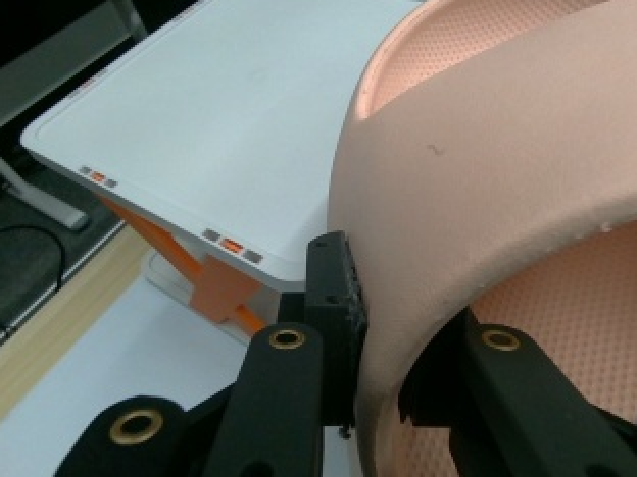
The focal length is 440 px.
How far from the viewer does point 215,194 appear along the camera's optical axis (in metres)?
0.231

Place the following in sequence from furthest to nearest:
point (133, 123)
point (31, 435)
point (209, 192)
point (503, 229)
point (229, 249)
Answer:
point (31, 435) → point (133, 123) → point (209, 192) → point (229, 249) → point (503, 229)

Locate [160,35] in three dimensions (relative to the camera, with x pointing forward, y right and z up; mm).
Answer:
(359, -128, 164)

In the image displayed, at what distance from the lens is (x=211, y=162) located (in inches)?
9.81

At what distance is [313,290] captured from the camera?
0.275 ft

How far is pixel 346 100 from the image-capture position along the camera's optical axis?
25.9cm

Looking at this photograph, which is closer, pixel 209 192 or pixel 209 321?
pixel 209 192

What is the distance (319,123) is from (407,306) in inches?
7.67

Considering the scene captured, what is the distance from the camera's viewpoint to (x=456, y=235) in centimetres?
6.9

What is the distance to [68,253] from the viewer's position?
1456 millimetres

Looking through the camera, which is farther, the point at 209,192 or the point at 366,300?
the point at 209,192

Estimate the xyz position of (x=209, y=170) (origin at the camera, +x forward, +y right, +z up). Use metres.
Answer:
(0.245, -0.060, 0.038)

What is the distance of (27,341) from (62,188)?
1.428m

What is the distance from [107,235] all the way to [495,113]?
1.570m

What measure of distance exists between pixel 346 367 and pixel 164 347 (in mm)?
338

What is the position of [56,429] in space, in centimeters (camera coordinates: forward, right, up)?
(35.4, -20.9, -15.2)

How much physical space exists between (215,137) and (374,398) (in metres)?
0.217

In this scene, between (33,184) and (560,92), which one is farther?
(33,184)

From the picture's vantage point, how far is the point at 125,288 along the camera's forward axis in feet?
1.503

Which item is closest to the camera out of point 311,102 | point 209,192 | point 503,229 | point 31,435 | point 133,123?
point 503,229

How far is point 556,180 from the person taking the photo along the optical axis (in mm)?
62

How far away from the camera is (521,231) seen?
61 mm

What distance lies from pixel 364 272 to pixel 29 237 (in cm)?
176.3
